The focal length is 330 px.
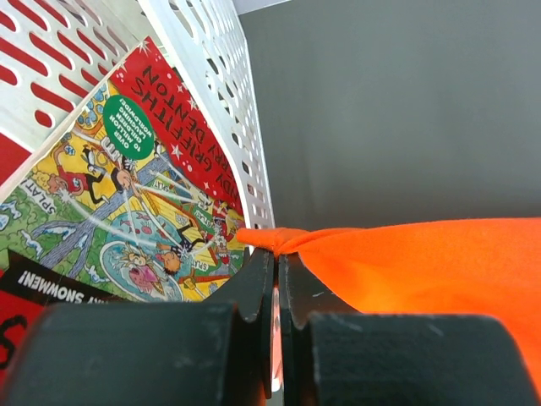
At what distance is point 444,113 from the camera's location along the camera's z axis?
0.840 feet

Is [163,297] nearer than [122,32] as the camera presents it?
Yes

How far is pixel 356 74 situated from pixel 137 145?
0.621 feet

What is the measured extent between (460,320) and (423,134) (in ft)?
0.831

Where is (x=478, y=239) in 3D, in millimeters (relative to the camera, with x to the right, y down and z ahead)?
(106, 19, 170)

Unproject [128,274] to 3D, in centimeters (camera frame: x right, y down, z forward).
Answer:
(-6.2, 3.0, 13.8)

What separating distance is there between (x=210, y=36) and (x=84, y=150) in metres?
0.075

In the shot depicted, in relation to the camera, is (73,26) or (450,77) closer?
(73,26)

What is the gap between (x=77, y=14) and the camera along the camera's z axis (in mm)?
182

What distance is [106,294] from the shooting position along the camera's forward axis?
0.127 m

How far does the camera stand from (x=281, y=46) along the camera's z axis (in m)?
0.282

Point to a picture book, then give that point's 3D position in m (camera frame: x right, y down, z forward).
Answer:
(128, 194), at (-0.066, -0.004, 0.148)

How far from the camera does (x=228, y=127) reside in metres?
0.162

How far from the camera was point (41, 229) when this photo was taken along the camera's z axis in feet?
0.358

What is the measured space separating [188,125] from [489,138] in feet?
0.730

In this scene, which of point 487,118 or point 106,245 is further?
point 487,118

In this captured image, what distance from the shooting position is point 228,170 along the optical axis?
0.234 metres

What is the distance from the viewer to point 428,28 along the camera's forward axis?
0.264m
